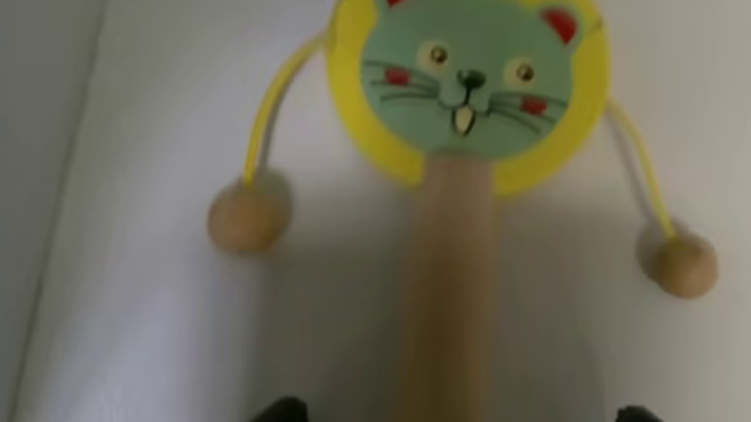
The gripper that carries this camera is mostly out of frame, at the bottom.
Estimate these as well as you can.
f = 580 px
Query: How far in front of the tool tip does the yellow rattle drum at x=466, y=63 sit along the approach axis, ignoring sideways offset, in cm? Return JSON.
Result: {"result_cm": 4.3}
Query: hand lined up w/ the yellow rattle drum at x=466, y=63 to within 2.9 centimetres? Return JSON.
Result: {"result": false}
